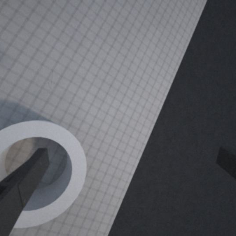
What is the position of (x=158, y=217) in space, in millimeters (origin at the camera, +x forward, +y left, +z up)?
(1165, -308, -774)

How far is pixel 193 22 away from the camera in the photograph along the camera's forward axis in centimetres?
31.7

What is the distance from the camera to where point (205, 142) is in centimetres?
139.8

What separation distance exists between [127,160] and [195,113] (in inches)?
50.22

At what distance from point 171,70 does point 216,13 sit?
1688mm

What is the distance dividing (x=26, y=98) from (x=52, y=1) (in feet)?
0.46

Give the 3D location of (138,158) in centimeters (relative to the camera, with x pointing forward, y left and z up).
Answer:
(25.8, -3.4, -7.1)

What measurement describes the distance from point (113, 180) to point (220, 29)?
6.084 ft

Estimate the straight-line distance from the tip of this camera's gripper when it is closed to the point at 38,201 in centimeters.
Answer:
14.3

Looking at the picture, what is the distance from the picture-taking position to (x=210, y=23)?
1426 millimetres

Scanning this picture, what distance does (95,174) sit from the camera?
0.22 m

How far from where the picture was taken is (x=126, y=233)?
40.94 inches

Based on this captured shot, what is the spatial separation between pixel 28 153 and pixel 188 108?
4.387ft

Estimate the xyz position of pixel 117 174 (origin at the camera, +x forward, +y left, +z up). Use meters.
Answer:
(0.240, 0.002, -0.092)

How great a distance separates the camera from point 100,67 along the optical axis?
0.743 ft

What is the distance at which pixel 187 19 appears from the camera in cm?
30.9

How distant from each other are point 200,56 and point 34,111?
1.55 meters

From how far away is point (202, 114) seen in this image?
4.534ft

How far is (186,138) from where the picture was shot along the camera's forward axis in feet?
4.25
